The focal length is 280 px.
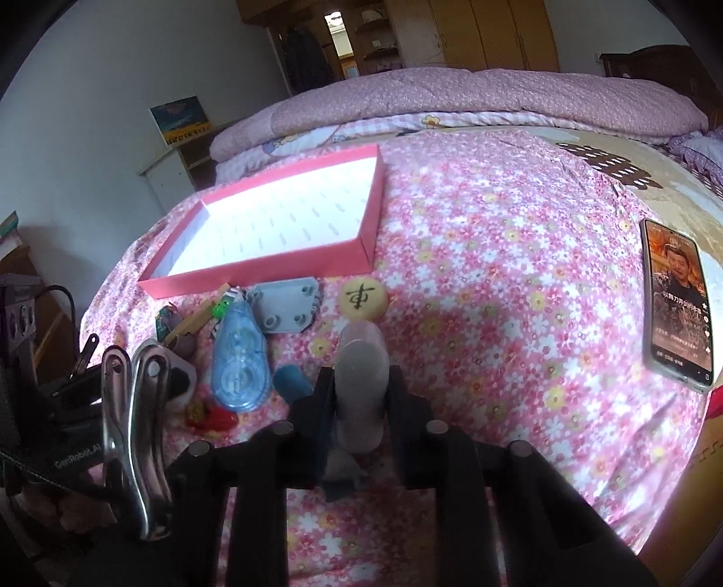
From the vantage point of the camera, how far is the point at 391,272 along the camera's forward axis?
19.6cm

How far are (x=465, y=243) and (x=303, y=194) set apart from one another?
0.663 feet

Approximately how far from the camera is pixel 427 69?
0.607 m

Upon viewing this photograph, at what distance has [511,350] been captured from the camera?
5.24 inches

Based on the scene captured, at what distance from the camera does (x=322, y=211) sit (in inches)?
10.48

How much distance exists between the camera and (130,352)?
0.227 m

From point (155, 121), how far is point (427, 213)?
6.500 ft

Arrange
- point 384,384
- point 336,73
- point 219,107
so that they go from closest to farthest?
point 384,384, point 219,107, point 336,73

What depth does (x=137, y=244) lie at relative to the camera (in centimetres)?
40.7

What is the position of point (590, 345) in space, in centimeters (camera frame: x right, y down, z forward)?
(12.9, 2.3, 11.7)

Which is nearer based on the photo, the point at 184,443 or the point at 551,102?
the point at 184,443

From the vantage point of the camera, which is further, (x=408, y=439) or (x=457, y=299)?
(x=457, y=299)

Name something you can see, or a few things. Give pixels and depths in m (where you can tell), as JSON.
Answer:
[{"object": "phone", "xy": [678, 306]}, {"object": "empty pink tray", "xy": [270, 272], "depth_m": 0.204}, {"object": "blue correction-tape dispenser", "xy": [237, 362], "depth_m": 0.161}, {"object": "pale grey capsule-shaped case", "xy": [361, 374], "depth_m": 0.103}]

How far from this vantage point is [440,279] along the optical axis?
178 millimetres

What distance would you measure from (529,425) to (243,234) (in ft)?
1.024

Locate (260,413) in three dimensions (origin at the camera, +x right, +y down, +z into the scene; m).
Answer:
(-0.061, 0.066, 0.152)

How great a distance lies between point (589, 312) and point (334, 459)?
0.164 meters

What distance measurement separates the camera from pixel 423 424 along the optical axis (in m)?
0.082
